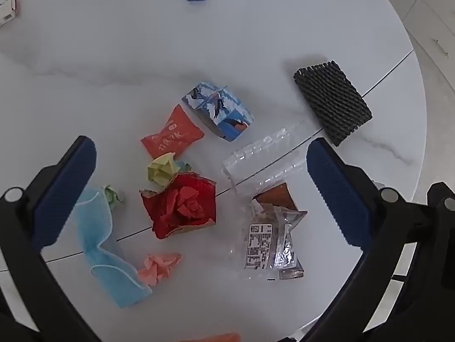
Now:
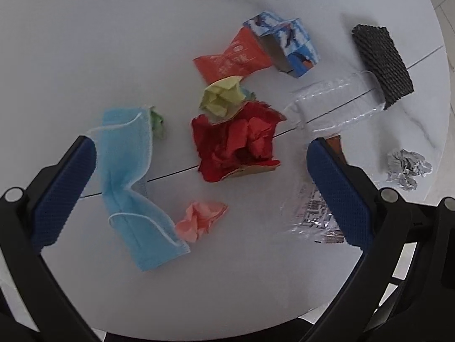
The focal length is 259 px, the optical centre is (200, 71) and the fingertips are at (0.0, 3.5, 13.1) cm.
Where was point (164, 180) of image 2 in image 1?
[127, 240]
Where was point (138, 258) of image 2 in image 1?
[115, 298]
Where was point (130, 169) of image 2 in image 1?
[99, 233]
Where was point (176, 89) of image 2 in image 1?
[129, 167]
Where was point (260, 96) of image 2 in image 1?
[198, 163]
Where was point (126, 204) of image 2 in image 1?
[101, 259]
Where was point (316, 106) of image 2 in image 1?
[245, 168]
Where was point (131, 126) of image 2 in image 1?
[93, 202]
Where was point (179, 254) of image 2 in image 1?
[145, 295]
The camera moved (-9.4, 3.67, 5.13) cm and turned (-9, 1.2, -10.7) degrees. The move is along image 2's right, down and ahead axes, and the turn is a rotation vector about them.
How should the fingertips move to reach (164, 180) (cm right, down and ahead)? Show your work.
In image 1: (127, 240)
Lens distortion: too large to triangulate
Estimated depth ≈ 24.4 cm
Right of the camera ≈ -3.6 cm
Down from the camera ≈ 11.0 cm
Offset = (right, down, depth) - fingertips = (-3.6, 11.0, 24.4) - (0.0, 3.5, 13.1) = (-3.6, 7.5, 11.3) cm
Between the fingers? no
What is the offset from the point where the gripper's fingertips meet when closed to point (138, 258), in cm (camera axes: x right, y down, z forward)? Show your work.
In image 1: (115, 298)
Lens distortion: too large to triangulate
Estimated depth ≈ 19.3 cm
Right of the camera ≈ -5.8 cm
Down from the camera ≈ 17.5 cm
Offset = (right, down, depth) - fingertips = (-5.8, 17.5, 19.3) - (0.0, 3.5, 13.1) = (-5.8, 14.0, 6.2) cm
Between the fingers? no
